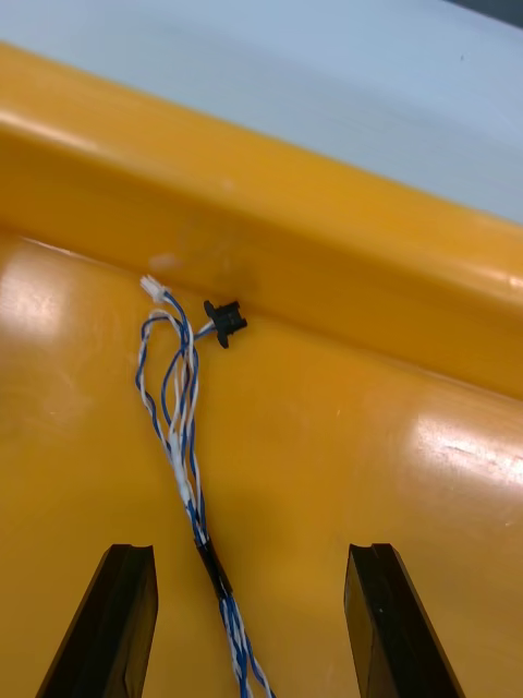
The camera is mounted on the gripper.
the spot at (481, 229) range from camera: 3.1 inches.
the spot at (299, 354) depth from viewpoint: 5.4 inches.
estimated depth of the spot at (136, 458): 5.2 inches.
